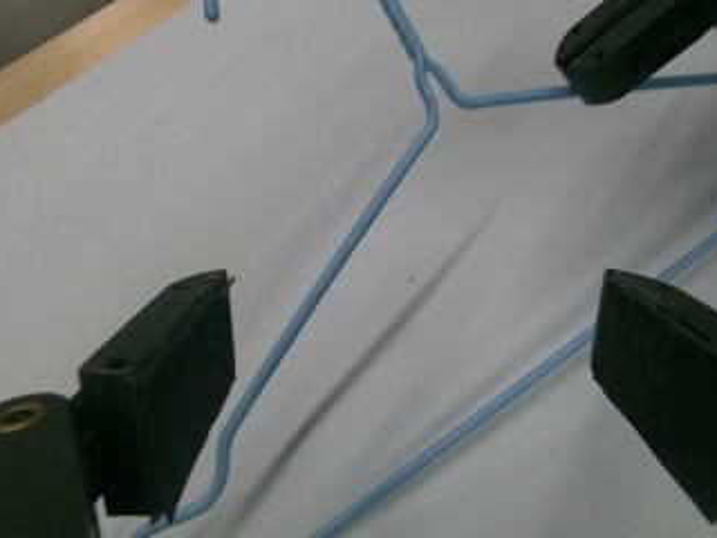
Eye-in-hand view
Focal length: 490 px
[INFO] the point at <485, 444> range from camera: 184 millimeters.
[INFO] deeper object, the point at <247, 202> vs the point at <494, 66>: The point at <494, 66>.
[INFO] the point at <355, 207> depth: 250 millimeters.
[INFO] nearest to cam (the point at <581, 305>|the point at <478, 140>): The point at <581, 305>.
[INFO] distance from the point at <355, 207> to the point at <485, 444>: 129 millimeters.
